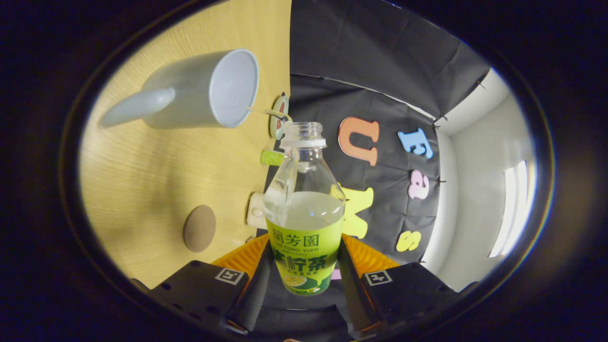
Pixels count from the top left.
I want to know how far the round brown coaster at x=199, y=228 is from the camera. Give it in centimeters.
It's 23.4 cm away.
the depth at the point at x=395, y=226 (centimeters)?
Its depth is about 83.4 cm.
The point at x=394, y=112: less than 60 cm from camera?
No
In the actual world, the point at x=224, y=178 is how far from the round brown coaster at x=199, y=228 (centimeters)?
About 16.0 cm.
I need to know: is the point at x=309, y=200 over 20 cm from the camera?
No
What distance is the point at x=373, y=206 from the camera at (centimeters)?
Close to 83.0 cm.
